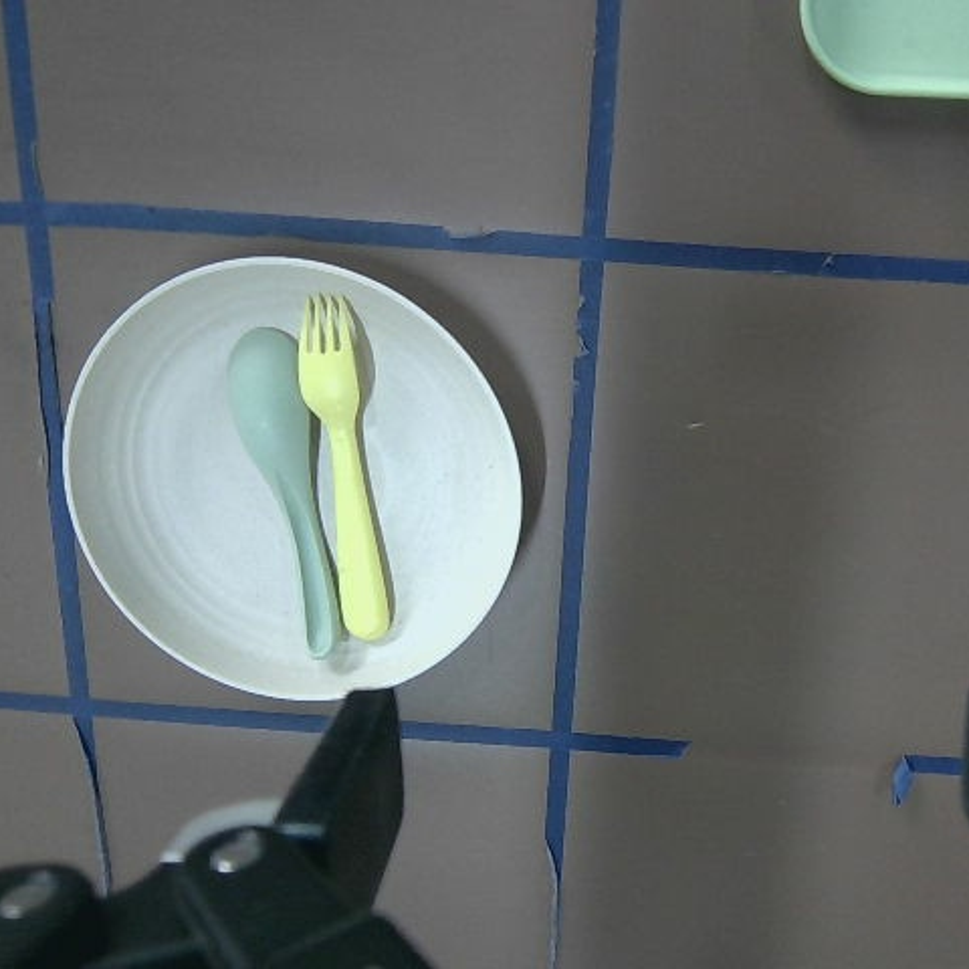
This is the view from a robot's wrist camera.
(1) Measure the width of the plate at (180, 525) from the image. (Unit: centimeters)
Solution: 19.8 centimeters
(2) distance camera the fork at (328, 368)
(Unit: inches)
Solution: 15.7 inches
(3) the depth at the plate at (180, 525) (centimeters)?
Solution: 43.1 centimeters
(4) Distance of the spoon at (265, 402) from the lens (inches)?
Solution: 15.9 inches
